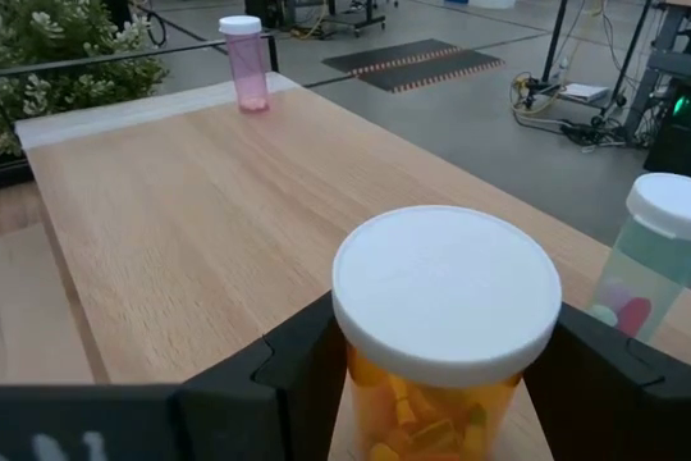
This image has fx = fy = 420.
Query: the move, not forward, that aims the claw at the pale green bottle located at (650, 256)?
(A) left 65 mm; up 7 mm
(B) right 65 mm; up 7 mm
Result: (B)
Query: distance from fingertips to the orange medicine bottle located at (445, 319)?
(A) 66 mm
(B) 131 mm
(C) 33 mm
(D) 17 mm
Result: (C)
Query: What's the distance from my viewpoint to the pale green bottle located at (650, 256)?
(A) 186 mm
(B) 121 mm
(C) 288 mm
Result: (B)
